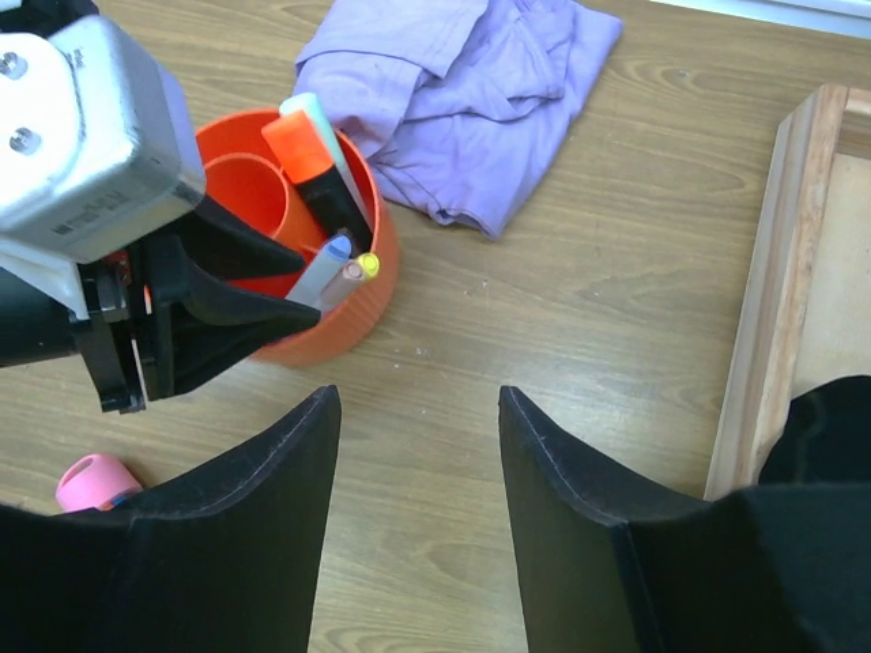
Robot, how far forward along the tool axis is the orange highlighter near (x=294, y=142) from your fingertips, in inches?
6.8
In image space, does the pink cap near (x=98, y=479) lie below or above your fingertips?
below
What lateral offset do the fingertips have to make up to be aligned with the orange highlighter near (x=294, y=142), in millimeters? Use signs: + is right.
-68
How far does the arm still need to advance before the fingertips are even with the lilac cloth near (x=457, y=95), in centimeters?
28.7
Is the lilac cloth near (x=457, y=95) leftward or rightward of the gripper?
right
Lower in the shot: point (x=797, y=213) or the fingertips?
the fingertips
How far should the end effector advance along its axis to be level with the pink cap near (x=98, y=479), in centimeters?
7.0
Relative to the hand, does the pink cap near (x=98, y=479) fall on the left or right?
left
